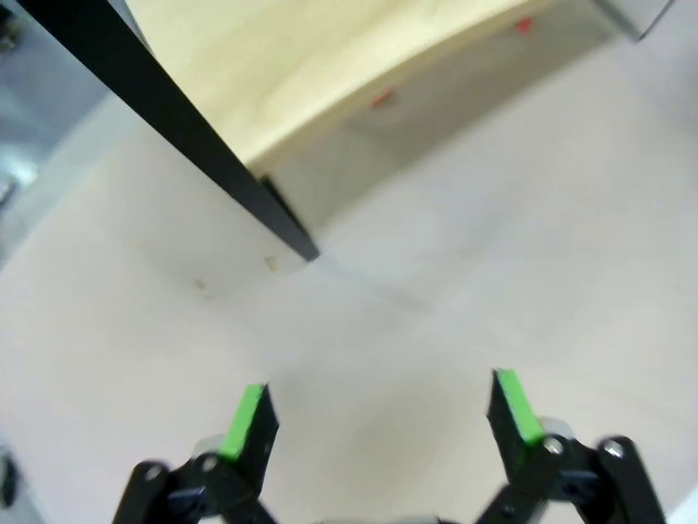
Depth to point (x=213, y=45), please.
0.133 metres

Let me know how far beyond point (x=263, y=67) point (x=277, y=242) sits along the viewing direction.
0.160 metres

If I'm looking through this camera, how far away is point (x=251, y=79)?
0.129 metres

